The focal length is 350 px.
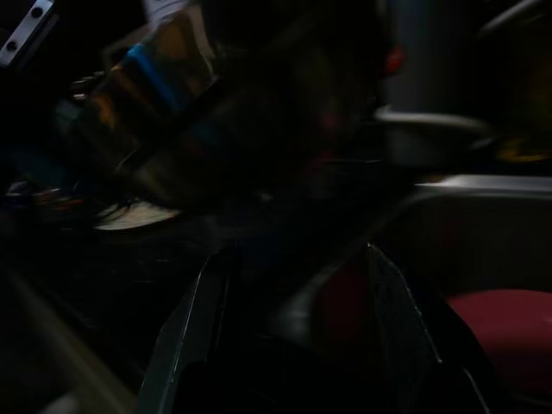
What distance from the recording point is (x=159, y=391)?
6.3 centimetres

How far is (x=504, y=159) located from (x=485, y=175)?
38 mm

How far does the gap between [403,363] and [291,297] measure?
243 millimetres

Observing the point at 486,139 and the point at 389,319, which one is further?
the point at 486,139

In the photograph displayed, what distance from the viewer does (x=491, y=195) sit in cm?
41.5

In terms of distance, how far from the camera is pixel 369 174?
49.9 cm

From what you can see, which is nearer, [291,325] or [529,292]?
[291,325]

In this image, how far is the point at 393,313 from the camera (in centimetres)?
8.9

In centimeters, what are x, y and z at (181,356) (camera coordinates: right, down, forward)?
(-1.8, 3.1, 6.8)

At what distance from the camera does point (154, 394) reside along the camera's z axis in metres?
0.063

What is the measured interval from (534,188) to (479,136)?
0.337 ft

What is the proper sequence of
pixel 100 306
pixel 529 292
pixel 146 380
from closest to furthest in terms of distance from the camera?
pixel 146 380 → pixel 100 306 → pixel 529 292

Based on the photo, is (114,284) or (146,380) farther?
(114,284)

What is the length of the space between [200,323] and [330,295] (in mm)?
280

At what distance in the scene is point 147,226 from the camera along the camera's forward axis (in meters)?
0.491

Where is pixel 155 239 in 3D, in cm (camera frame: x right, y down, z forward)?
(-14.5, 5.0, 43.6)

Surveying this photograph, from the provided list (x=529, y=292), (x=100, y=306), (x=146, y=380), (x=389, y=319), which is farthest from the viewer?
(x=529, y=292)

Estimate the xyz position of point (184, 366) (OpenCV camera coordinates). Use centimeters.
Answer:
(-1.7, 3.2, 6.6)

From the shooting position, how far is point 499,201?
0.412 meters

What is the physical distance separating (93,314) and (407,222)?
0.375 meters

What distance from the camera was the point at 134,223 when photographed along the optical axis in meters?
0.490

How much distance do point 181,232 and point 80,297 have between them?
0.141 metres

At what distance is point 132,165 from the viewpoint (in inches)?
5.64
